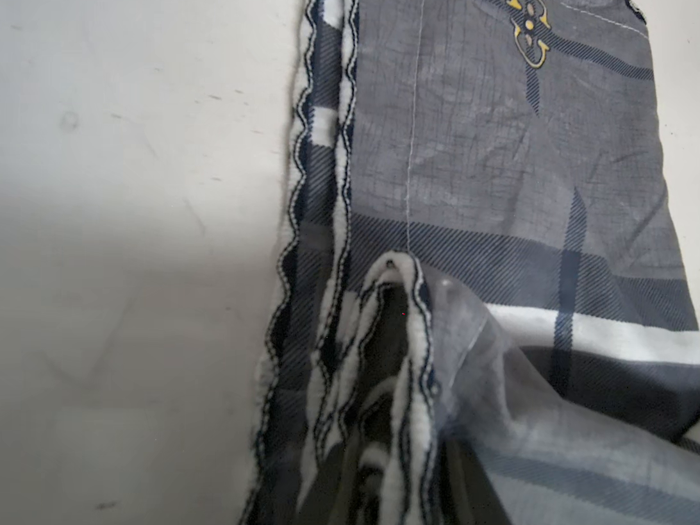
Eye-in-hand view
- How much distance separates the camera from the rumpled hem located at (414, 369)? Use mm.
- About 80 mm.
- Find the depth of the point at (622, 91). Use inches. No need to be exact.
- About 9 in.
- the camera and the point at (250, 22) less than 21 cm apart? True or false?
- True.
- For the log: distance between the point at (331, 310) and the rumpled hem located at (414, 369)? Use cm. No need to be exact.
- About 4 cm.
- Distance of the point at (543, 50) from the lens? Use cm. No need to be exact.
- About 18 cm.
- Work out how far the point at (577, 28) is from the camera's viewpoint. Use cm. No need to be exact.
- About 20 cm.
